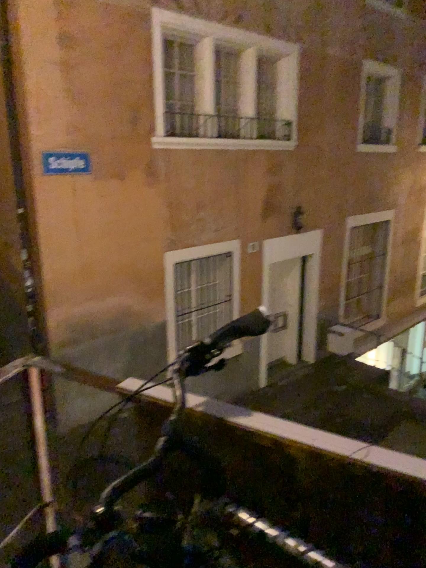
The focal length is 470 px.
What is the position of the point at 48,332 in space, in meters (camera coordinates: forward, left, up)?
(4.87, 1.70, -0.57)

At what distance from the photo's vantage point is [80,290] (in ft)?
16.1

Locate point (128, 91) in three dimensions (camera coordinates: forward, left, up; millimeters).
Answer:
(4957, 882, 1975)

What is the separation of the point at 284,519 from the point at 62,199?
167 inches

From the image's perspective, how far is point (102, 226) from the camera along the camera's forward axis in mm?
4973

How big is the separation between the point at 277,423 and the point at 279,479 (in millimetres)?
153

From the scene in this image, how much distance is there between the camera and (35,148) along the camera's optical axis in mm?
4426

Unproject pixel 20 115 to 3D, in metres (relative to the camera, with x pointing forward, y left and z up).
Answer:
(4.34, 1.78, 1.50)

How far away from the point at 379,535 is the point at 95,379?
65 centimetres

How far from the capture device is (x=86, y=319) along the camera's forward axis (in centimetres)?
499

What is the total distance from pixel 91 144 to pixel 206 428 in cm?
432

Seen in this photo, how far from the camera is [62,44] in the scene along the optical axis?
4.39 metres

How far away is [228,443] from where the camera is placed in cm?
98

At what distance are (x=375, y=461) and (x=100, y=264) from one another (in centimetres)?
448

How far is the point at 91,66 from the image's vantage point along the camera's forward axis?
4621mm

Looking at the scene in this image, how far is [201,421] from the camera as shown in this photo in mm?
948

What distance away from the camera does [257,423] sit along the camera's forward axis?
0.90 meters
